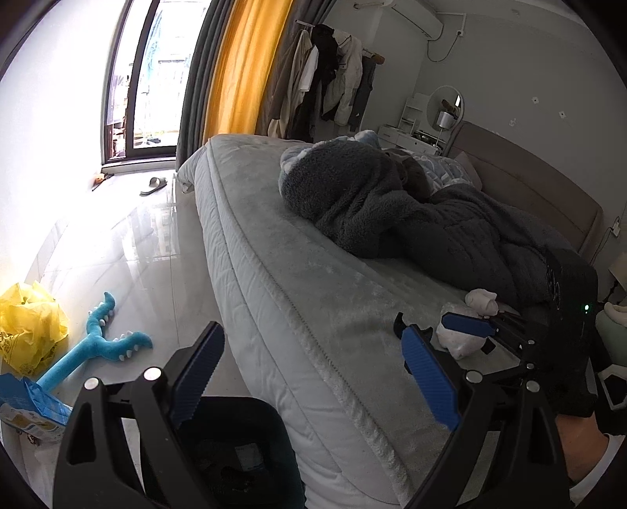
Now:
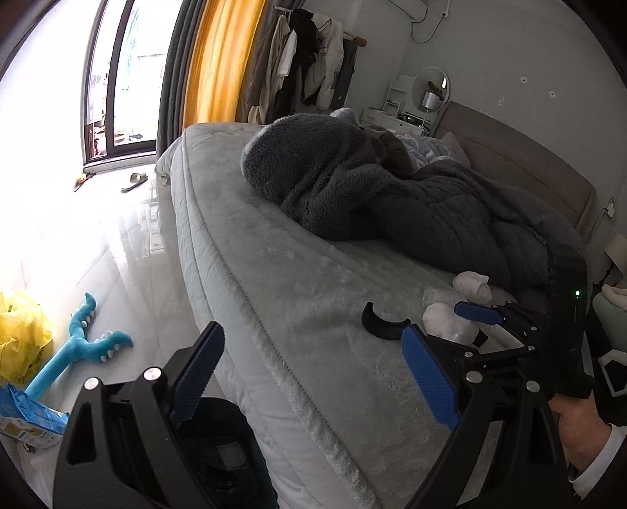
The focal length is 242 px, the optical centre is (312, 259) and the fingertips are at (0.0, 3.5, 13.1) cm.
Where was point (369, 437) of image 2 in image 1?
[402, 423]
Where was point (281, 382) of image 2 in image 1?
[327, 378]
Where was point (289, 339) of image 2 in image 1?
[333, 342]
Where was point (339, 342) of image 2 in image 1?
[375, 345]
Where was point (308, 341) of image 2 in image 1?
[350, 344]
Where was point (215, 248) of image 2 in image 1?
[258, 259]
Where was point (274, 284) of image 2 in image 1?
[318, 295]
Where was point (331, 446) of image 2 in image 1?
[371, 431]
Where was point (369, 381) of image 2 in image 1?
[401, 377]
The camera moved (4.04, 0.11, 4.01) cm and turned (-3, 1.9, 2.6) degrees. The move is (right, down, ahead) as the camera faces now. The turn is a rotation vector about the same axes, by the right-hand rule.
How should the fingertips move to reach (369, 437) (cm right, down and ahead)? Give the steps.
Match in image 1: (402, 423)
Lens distortion: noticeable, but triangulation still works here
With the camera's turn undone = (402, 423) rotated by (3, -1.9, -2.6) degrees = (397, 400)
Parallax in y = 400 - 437 = -37 px
Pixels from centre = 400 - 259 = 141 px
Depth = (focal length × move down - pixels from centre × move ahead) / parallax = (242 × 0.11 - 141 × 4.01) / (-37) = (26.62 - 565.41) / (-37) = -538.79 / (-37) = 14.6 cm
Right of the camera ≈ 4.4 cm
Down from the camera ≈ 13.9 cm
From the fingertips = (right, down, depth) - fingertips = (4.4, 13.9, 14.6) - (0.0, 3.5, 13.1) = (4.4, 10.4, 1.5) cm
Between the fingers? no
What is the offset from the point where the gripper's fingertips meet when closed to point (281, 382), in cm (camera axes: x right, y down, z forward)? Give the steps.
Match in image 1: (327, 378)
Lens distortion: too large to triangulate
Estimated depth ≈ 18.8 cm
Right of the camera ≈ -2.7 cm
Down from the camera ≈ 10.6 cm
From the fingertips = (right, down, depth) - fingertips = (-2.7, 10.6, 18.8) - (0.0, 3.5, 13.1) = (-2.7, 7.1, 5.7) cm
Between the fingers? no
